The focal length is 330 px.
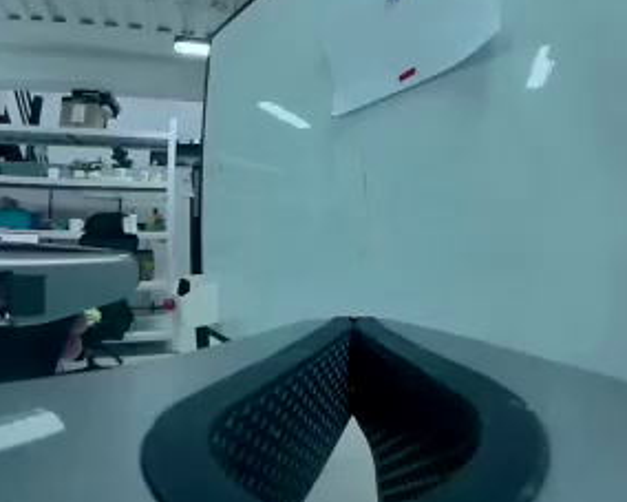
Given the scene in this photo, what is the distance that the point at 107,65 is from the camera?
2578 millimetres

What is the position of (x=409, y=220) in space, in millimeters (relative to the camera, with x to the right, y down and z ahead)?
(126, -38, 430)

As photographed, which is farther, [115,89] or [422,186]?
[115,89]

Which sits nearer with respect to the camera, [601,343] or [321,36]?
[601,343]

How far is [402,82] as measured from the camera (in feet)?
1.333

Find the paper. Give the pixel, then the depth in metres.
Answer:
(409,25), 0.383 metres

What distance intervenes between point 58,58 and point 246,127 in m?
3.117

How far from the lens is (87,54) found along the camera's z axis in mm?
2461

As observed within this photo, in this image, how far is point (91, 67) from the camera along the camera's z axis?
253.5 cm

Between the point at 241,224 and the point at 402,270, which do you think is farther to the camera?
the point at 241,224

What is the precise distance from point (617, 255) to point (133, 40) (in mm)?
3386

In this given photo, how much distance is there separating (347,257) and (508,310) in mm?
245

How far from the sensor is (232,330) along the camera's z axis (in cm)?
81.2

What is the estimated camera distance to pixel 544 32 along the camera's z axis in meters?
0.262

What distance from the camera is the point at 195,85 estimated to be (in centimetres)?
292.4

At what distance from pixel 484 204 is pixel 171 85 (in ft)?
10.902

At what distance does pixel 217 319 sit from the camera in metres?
0.861

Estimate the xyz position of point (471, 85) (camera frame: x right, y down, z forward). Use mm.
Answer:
(191, -193, 339)
